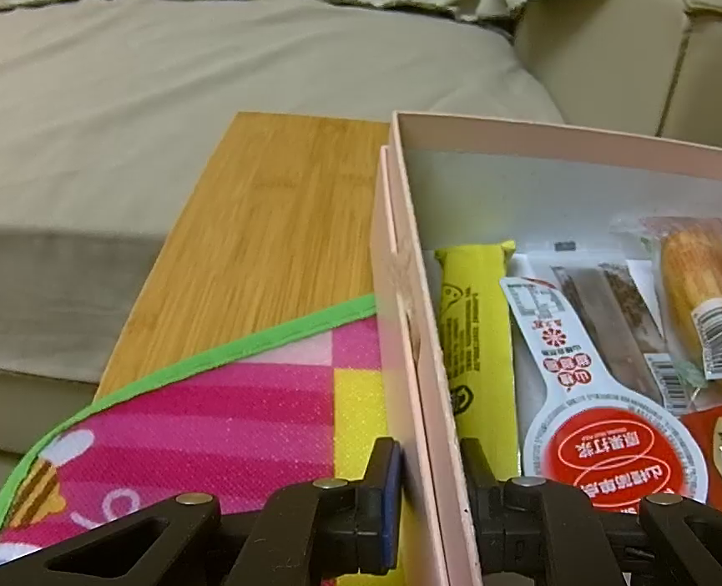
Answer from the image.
What's the depth to the surface at (132,222) (centimeters)? 44.5 centimeters.
Identify whichever of the surface at (636,327) and the surface at (186,232) lies farther from the camera. The surface at (186,232).
What's the z-distance of the surface at (496,101) from the camera (centimeters)? 60.8 centimeters.
Find the depth of the surface at (436,248). In centimeters, please. 25.2 centimeters.
